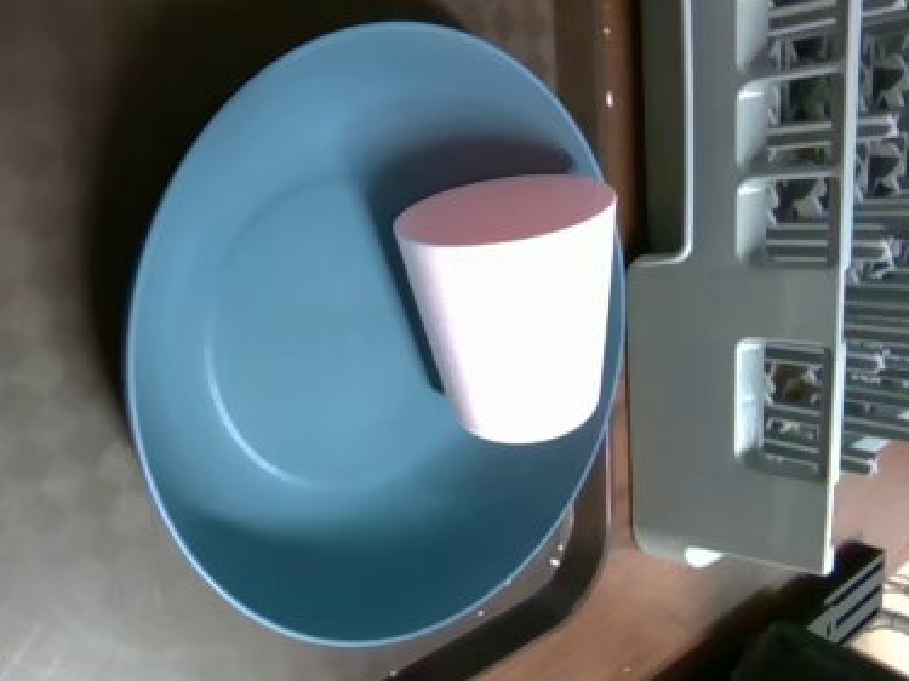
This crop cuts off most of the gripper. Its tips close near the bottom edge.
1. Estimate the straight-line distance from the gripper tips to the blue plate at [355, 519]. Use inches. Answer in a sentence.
The distance separating the blue plate at [355, 519] from the fingertips is 8 inches.
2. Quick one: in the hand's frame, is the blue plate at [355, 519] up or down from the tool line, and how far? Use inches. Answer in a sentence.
In the tool frame, the vertical correction needed to align with the blue plate at [355, 519] is 4 inches down.
